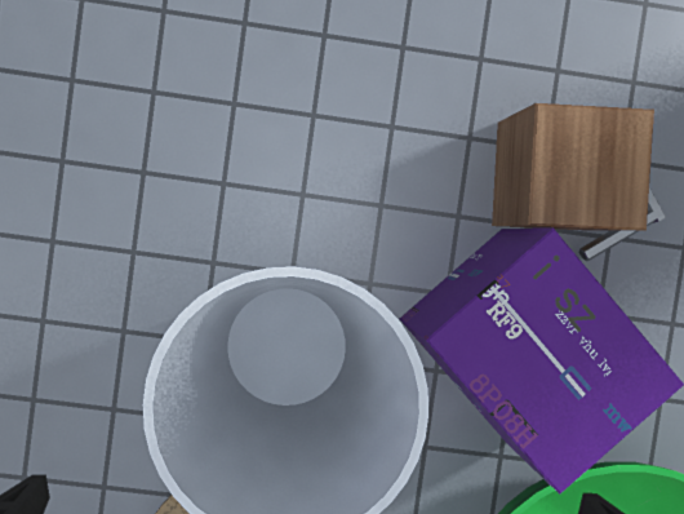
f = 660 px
Input: The box @ x=542, y=351 is how far from the camera?
[A] 10.3 inches
[B] 20.6 inches
Output: [A]
Input: Give me the depth of the cup @ x=285, y=407.
[A] 12.2 inches
[B] 4.5 inches
[C] 20.1 inches
[D] 7.5 inches
Output: [A]
Input: Is the hex key @ x=617, y=238 nearer to the camera than the cube @ x=573, y=168, or the other way round?
[A] the cube
[B] the hex key
Output: [A]
Input: depth from camera for pixel x=189, y=194
[A] 12.2 inches
[B] 5.7 inches
Output: [A]
Input: Guess how far pixel x=540, y=124 is from the lens.
[A] 10.7 inches
[B] 20.1 inches
Output: [A]
Input: Tell me how far into the scene pixel x=232, y=411 sits, measured from the camera.
[A] 11.0 inches
[B] 20.9 inches
[C] 3.0 inches
[D] 5.8 inches
Output: [A]
Input: Distance from camera to pixel x=25, y=435: does it exceed 20 inches?
[A] Yes
[B] No
Output: [B]
